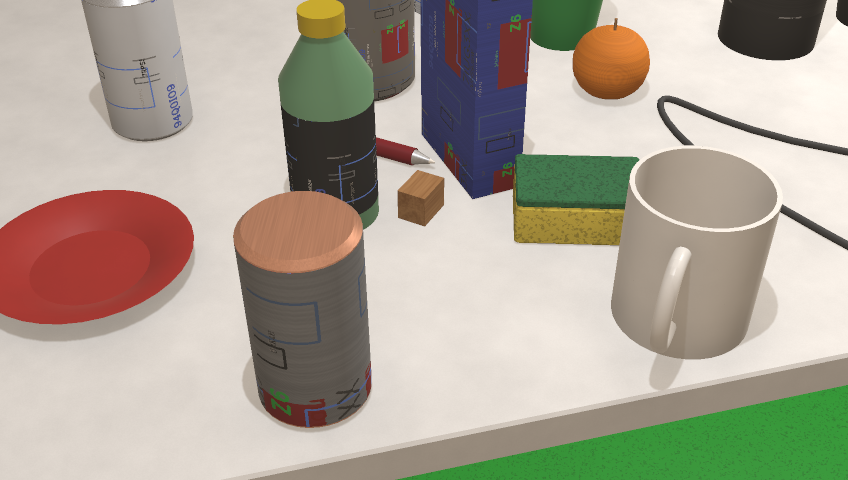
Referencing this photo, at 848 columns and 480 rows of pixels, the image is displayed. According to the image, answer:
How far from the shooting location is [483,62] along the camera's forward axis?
652 millimetres

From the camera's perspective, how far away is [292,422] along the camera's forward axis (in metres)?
0.54

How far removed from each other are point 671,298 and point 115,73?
18.01 inches

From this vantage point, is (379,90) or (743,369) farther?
(379,90)

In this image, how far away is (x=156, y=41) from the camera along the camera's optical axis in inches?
29.02

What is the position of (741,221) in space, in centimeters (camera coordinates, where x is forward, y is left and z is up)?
(60.5, -19.6, 1.1)

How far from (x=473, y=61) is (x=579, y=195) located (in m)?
0.12

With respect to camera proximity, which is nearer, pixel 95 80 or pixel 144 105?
pixel 144 105

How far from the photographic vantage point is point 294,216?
1.648 feet

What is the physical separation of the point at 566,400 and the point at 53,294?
0.34 m

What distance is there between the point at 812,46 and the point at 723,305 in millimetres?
434

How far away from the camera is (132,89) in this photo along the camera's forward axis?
0.75 metres

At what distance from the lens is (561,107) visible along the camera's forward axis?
0.82 m

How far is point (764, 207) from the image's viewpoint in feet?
1.90

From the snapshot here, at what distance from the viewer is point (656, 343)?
543 mm

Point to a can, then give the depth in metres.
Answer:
(306,306), 0.489 metres

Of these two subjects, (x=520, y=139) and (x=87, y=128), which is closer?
(x=520, y=139)

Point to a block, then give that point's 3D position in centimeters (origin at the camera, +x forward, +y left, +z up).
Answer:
[420,198], at (68.2, 0.2, 2.9)

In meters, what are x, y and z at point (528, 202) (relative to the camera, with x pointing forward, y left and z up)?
(0.656, -0.070, 0.025)
